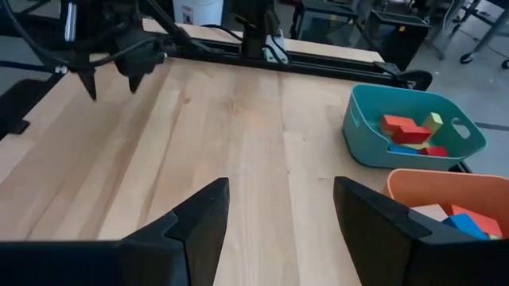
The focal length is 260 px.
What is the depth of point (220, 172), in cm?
38.2
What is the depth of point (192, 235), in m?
0.067
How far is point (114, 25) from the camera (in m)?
0.319
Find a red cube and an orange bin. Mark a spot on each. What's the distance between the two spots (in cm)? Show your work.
Red cube: at (409, 134), depth ≈ 44.6 cm
Orange bin: at (417, 187), depth ≈ 34.6 cm
Offset across the image ≈ 9.0 cm
Depth offset = 44.6 - 34.6 = 10.0 cm
Total distance = sqrt(offset across the image^2 + depth offset^2) = sqrt(9.0^2 + 10.0^2) = 13.5 cm
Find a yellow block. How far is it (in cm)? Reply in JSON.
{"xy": [433, 122], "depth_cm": 45.0}
